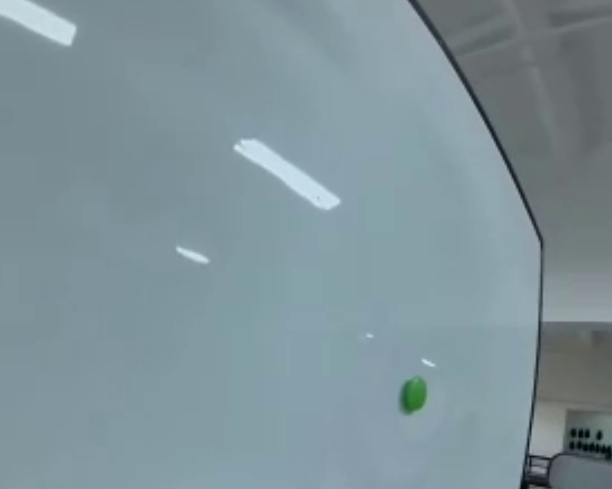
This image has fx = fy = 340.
(1) Is the spot at pixel (336, 242) nearer the camera than the spot at pixel (412, 329) is? Yes or no?
Solution: yes
(2) Tell me the distance from the viewpoint to the spot at pixel (141, 208).
Solution: 0.148 m
(3) Give me the range from the camera to the spot at pixel (213, 219).
Solution: 0.169 m
(4) How far is the spot at pixel (588, 362) from me, looking through this camera?
Solution: 3.852 m
(5) Which sits further from the lens, the spot at pixel (72, 396) or the spot at pixel (244, 389)?
Solution: the spot at pixel (244, 389)
(6) Based on this photo, what's the distance between the spot at pixel (412, 329) and the spot at pixel (72, 396)?
Solution: 0.240 m
